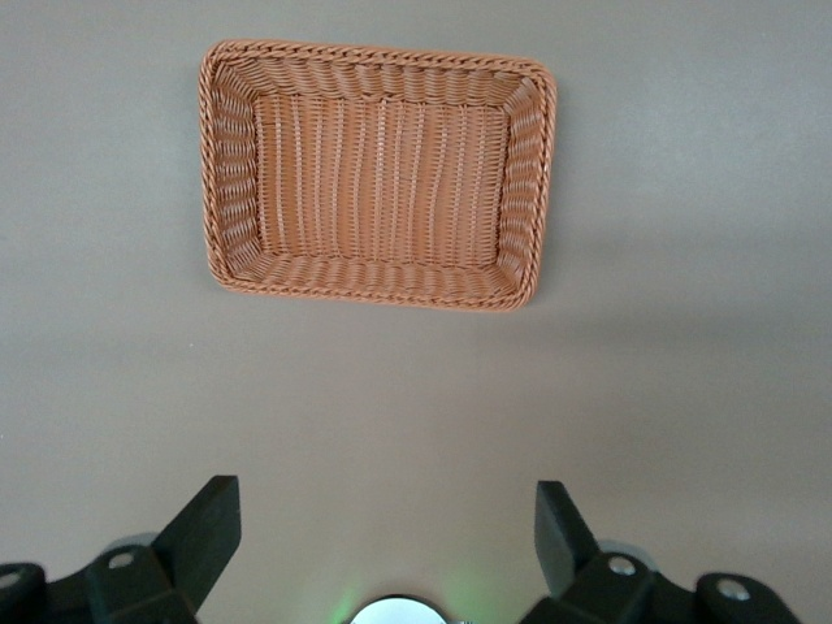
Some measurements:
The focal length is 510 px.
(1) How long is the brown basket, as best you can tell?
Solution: 34.5 cm
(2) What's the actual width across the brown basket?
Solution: 24.4 cm
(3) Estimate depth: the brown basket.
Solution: 55.4 cm
